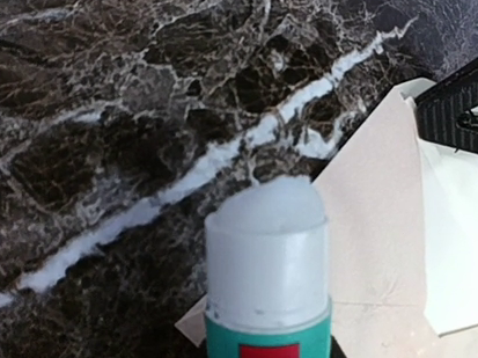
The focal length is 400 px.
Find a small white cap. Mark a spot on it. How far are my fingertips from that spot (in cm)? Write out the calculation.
Where the fingertips would meet: at (269, 352), depth ≈ 9.2 cm
Small white cap: at (267, 235), depth ≈ 5.7 cm
Ahead = object depth - fingertip depth = 5.7 - 9.2 = -3.5 cm
Right of the fingertips ≈ -0.1 cm
Down from the fingertips ≈ -4.0 cm
Distance = √(ahead² + right² + down²) = √((-3.5)² + (-0.1)² + (-4.0)²) = 5.3 cm
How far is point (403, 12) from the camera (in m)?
0.158
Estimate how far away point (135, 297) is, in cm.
8.8
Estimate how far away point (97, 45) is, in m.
0.092
